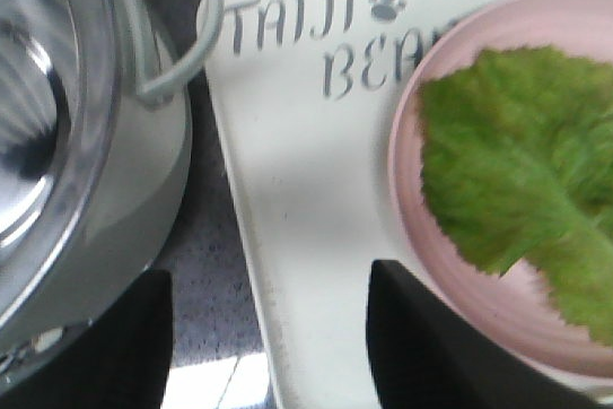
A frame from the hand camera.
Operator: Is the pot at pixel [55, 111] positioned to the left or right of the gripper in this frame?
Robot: Left.
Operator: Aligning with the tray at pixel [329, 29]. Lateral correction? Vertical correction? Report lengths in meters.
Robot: Right by 0.040 m and up by 0.024 m.
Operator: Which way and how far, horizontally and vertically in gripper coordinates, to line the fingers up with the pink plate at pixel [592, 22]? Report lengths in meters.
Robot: Right by 0.186 m and up by 0.028 m.
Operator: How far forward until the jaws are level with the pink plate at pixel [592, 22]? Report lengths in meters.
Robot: 0.219 m.
